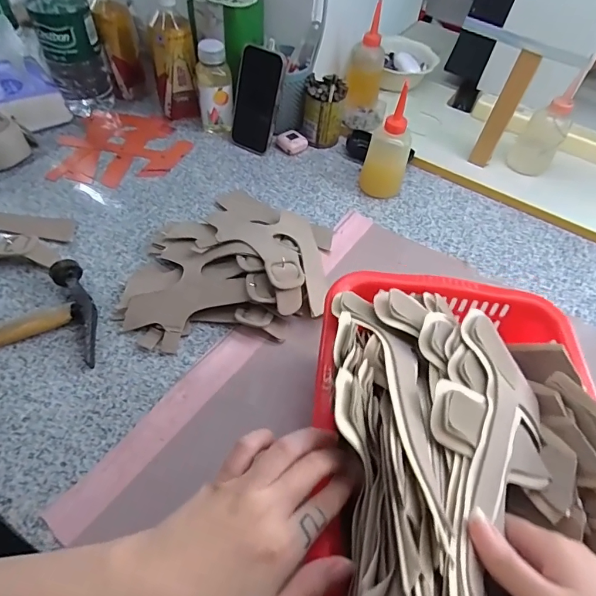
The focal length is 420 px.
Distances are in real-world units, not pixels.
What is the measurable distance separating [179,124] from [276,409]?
0.528 meters

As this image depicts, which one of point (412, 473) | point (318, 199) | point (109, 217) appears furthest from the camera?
point (318, 199)

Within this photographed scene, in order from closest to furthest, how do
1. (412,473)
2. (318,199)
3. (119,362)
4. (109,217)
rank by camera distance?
(412,473)
(119,362)
(109,217)
(318,199)

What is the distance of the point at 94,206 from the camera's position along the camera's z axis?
1.937 feet

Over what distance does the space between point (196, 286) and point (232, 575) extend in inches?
12.78

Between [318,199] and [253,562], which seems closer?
[253,562]

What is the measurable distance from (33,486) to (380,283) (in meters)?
0.374

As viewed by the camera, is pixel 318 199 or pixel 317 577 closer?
pixel 317 577

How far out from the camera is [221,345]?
476 mm

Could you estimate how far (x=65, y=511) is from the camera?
37.1cm

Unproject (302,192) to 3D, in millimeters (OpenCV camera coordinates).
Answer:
(8, -163, 645)

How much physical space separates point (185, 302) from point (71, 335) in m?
0.131

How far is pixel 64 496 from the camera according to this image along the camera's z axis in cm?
37.8

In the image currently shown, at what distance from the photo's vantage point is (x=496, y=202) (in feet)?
2.181

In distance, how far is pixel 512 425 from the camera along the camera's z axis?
0.322m

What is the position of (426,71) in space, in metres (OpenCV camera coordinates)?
(0.241, -0.425, 0.784)

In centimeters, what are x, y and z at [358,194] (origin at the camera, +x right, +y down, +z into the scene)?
(9.4, -16.1, 65.2)

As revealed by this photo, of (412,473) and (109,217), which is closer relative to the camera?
(412,473)

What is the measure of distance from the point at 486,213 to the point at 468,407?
0.431 metres

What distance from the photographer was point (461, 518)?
270 millimetres

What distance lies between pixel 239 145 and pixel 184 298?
0.334m

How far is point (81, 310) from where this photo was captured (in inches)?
18.14

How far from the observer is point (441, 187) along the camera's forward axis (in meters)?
0.677
